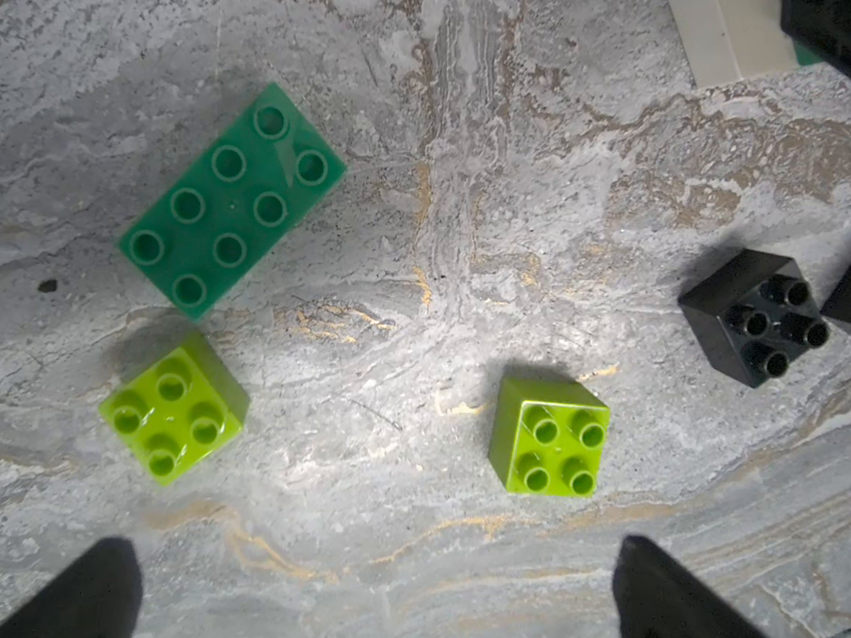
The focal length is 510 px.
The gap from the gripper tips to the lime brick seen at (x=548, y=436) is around 4 inches.
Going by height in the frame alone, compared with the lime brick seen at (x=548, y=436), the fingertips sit lower.
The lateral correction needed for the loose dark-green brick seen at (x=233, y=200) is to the left.
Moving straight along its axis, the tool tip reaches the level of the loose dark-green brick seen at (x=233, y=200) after 3 inches.
